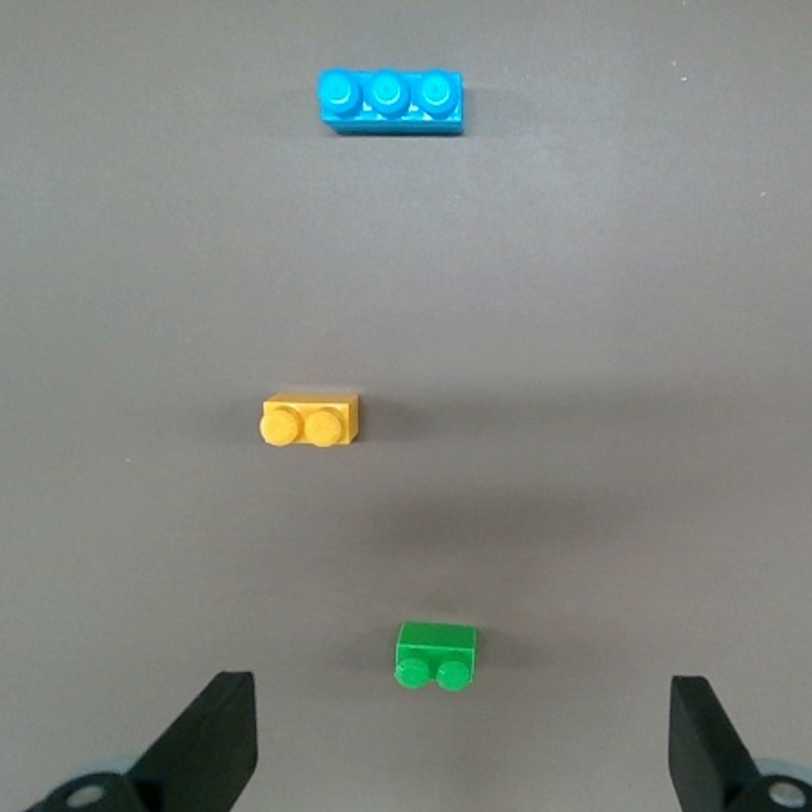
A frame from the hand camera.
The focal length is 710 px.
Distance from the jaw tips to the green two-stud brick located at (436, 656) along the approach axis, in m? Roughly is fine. 0.38 m
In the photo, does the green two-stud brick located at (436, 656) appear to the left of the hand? yes
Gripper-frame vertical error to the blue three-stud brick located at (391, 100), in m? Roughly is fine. up: 0.25 m
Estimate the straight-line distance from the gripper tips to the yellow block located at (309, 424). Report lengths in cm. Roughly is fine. 37 cm
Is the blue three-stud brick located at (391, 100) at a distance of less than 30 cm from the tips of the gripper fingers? no
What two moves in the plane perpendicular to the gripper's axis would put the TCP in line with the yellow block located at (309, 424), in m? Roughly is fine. left: 0.13 m, up: 0.03 m
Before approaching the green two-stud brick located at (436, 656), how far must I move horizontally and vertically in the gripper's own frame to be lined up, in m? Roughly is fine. left: 0.05 m, down: 0.16 m
